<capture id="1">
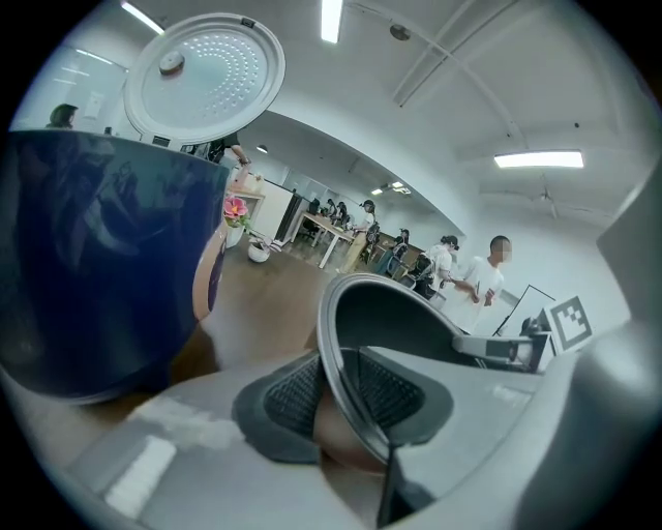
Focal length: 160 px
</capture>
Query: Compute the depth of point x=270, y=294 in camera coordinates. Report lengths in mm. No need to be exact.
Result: 334 mm.
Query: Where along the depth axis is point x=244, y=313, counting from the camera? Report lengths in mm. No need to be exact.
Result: 250 mm.
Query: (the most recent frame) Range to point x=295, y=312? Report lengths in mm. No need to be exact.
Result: 328 mm.
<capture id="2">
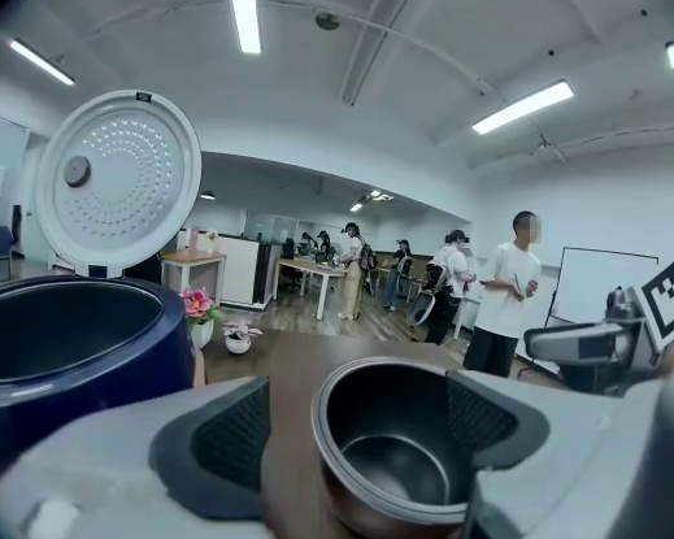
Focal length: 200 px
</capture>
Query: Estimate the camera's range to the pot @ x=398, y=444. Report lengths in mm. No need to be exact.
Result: 244 mm.
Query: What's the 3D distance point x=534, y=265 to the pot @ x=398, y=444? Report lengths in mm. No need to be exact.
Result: 1546 mm.
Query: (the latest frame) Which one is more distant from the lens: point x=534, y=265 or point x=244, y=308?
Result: Point x=244, y=308.
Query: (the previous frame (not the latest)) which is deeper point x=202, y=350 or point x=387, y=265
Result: Point x=387, y=265.
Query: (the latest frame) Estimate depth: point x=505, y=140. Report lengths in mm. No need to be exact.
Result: 2037 mm.
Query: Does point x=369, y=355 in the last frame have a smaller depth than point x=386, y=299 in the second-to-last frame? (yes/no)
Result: No.
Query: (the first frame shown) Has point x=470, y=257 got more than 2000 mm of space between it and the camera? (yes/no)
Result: Yes.
